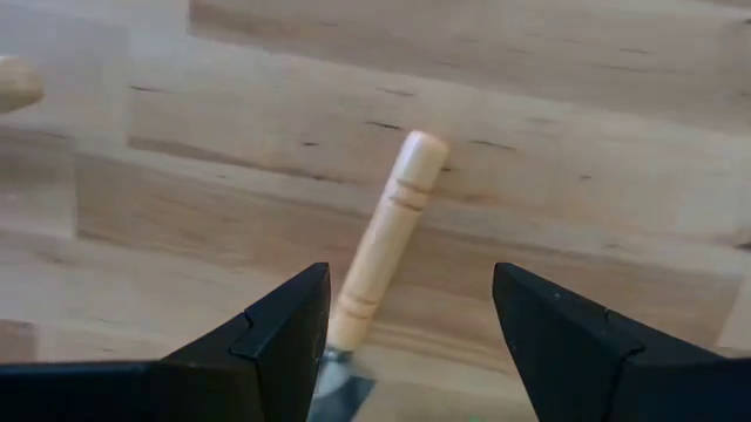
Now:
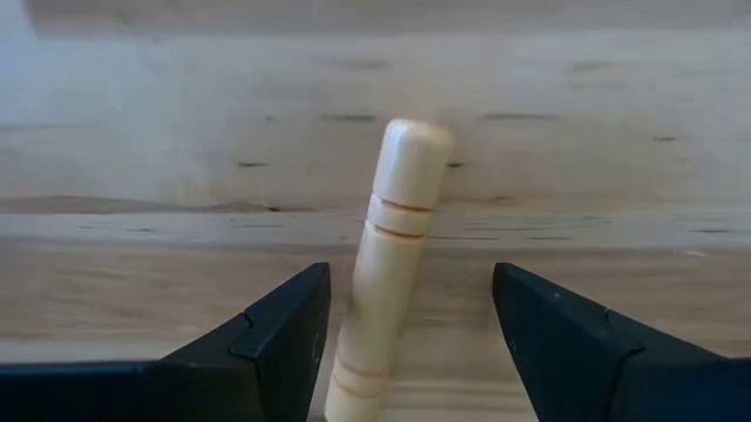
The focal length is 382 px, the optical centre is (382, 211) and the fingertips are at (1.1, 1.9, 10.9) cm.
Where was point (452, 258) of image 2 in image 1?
[434, 234]
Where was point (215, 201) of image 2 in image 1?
[278, 165]
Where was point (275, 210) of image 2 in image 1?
[317, 178]
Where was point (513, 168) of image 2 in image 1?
[484, 178]
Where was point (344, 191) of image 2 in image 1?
[368, 174]
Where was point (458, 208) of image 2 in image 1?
[444, 199]
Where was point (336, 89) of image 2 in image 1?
[379, 105]
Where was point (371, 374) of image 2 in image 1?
[367, 302]
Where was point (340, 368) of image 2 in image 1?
[345, 297]
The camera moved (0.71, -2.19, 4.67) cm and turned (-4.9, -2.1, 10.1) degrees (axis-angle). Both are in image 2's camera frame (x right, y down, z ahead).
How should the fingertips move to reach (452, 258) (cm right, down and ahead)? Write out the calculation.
Match in image 1: (434, 234)
Lens distortion: small
With the camera's turn undone = (434, 234) rotated by (4.9, 2.1, -10.1) degrees = (449, 191)
Disparity in y = 191 − 258 = -67 px
Pixels from centre = 191 − 211 = -20 px
Depth = (focal length × move down − pixels from centre × move ahead) ÷ disparity = (382 × (-2.19) − (-20) × 4.67) ÷ (-67) = (-836.58 − (-93.4)) ÷ (-67) = -743.18 ÷ (-67) = 11.1 cm
Right of the camera = (x − centre x) × depth ÷ focal length = (452 − 382) × 11.1 ÷ 382 = 2.0 cm
Down from the camera = (y − centre y) × depth ÷ focal length = (258 − 211) × 11.1 ÷ 382 = 1.4 cm
From the fingertips = (right, down, depth) − fingertips = (2.0, 1.4, 11.1) − (1.1, 1.9, 10.9) = (0.9, -0.5, 0.2) cm
Between the fingers? yes
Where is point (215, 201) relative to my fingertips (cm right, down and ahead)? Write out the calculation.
Match in image 1: (278, 165)
Lens distortion: small
With the camera's turn undone = (278, 165) rotated by (4.9, 2.1, -10.1) degrees = (282, 150)
Disparity in x = 282 − 215 = 67 px
Pixels from centre = 282 − 382 = -100 px
Depth = (focal length × move right − pixels from centre × move ahead) ÷ disparity = (382 × 0.71 − (-100) × 4.67) ÷ 67 = (271.22 − (-467)) ÷ 67 = 738.22 ÷ 67 = 11.0 cm
Right of the camera = (x − centre x) × depth ÷ focal length = (215 − 382) × 11.0 ÷ 382 = -4.8 cm
Down from the camera = (y − centre y) × depth ÷ focal length = (201 − 211) × 11.0 ÷ 382 = -0.3 cm
From the fingertips = (right, down, depth) − fingertips = (-4.8, -0.3, 11.0) − (1.1, 1.9, 10.9) = (-5.9, -2.2, 0.1) cm
Between the fingers? no
